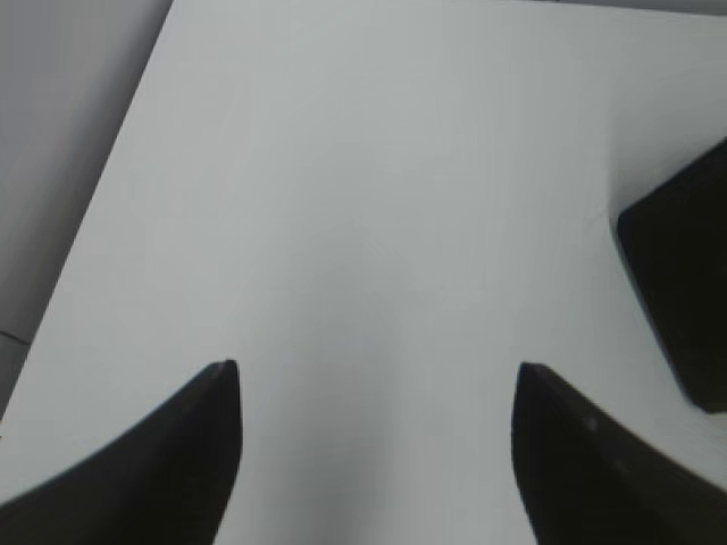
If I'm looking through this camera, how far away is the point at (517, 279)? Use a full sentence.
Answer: Relative to the camera, the point at (517, 279) sits at a depth of 15.6 in.
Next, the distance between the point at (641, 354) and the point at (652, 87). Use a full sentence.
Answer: Taking depth into account, the point at (641, 354) and the point at (652, 87) are 9.4 in apart.
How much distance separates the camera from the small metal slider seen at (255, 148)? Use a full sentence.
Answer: I don't see the small metal slider anywhere in the frame.
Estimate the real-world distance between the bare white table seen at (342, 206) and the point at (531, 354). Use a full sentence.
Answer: The Euclidean distance from the bare white table seen at (342, 206) to the point at (531, 354) measures 6.9 in.
